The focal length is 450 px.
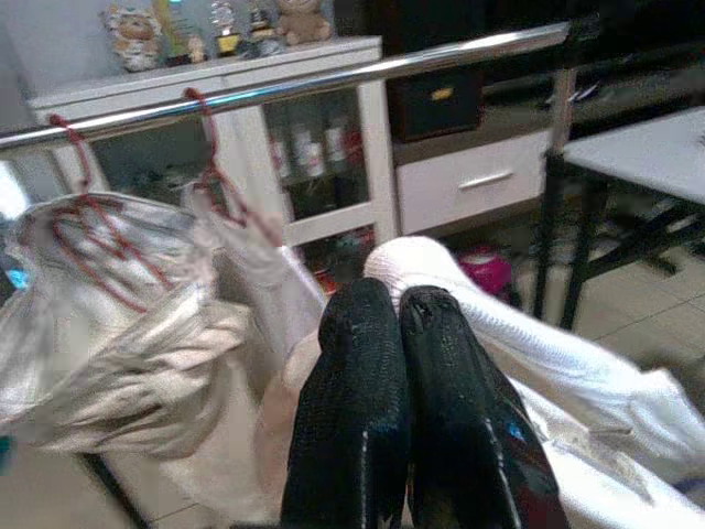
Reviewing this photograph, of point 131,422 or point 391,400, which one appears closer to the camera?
point 391,400

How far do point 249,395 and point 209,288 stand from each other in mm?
127

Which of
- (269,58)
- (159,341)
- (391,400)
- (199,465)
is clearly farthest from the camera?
(269,58)

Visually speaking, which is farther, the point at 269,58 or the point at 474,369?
the point at 269,58

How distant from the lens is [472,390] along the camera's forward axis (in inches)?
2.52

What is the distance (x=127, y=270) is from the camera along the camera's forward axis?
0.538m

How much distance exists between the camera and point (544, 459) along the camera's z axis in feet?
0.205

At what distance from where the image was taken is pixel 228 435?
0.469m

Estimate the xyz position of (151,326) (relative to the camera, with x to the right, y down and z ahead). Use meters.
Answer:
(-0.172, 0.050, 0.372)

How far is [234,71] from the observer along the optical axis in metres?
0.923

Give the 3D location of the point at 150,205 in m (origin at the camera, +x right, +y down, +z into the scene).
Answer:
(-0.251, -0.074, 0.540)

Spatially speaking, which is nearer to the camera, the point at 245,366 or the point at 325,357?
the point at 325,357

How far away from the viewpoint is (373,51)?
101.1 centimetres

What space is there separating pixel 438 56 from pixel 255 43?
1.967 ft

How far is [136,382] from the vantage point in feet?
1.292

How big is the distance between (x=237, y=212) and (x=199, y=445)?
0.257 m

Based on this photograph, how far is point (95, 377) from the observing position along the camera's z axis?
0.379 m

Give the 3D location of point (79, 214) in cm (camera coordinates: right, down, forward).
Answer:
(-32.2, -6.1, 51.6)

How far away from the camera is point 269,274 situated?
0.452 m

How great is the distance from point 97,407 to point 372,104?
34.76 inches

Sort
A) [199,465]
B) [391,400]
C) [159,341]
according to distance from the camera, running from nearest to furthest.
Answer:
[391,400]
[159,341]
[199,465]

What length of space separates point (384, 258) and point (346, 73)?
0.406m

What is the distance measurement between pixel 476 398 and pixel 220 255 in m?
0.470
